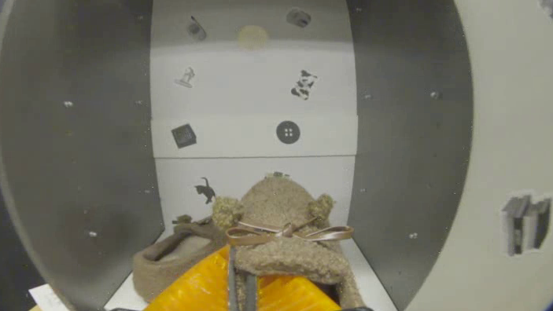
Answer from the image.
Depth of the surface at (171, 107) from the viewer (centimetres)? 39.9
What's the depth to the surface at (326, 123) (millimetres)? 422
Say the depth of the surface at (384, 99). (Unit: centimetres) 32.2
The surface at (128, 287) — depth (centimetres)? 26.0
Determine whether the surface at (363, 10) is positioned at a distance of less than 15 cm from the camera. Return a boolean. False
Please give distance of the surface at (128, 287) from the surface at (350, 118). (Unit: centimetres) 44.9
